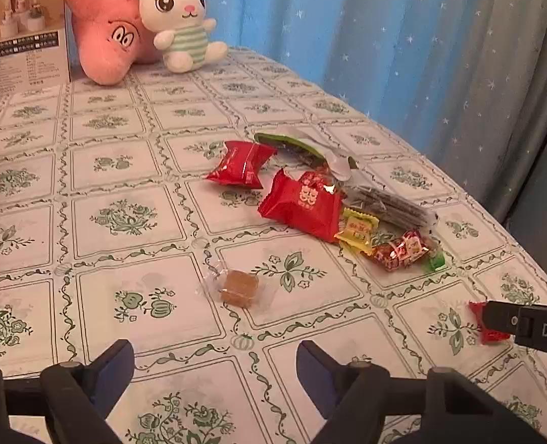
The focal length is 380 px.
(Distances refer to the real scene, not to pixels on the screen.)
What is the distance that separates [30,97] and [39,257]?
368 mm

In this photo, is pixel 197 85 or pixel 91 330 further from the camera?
pixel 197 85

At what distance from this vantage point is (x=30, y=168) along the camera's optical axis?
0.316 metres

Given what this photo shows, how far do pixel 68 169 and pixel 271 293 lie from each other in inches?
9.13

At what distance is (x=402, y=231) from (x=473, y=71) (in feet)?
3.125

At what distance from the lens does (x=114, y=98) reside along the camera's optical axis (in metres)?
0.458

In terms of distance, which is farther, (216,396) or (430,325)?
(430,325)

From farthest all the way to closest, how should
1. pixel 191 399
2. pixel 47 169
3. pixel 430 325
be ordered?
pixel 47 169 > pixel 430 325 > pixel 191 399

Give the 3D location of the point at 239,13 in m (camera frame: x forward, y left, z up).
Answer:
(0.752, 0.060, 0.471)

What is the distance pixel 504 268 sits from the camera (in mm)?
316

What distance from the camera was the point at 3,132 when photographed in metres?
0.363

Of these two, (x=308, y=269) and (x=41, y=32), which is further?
(x=41, y=32)

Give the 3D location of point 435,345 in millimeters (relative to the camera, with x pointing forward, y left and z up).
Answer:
(234, -115, -82)

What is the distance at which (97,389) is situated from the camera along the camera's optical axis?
0.288ft

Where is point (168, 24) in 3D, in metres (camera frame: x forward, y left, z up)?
(0.514, 0.151, 0.312)

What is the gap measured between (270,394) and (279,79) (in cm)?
52.2

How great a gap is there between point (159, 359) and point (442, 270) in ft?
0.773

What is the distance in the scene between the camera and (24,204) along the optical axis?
27.6cm

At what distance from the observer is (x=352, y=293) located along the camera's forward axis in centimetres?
25.8

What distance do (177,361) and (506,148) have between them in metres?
1.233

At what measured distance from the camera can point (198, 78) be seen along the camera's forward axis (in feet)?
1.838

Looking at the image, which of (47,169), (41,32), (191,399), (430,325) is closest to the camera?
(191,399)

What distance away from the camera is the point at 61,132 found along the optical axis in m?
0.368
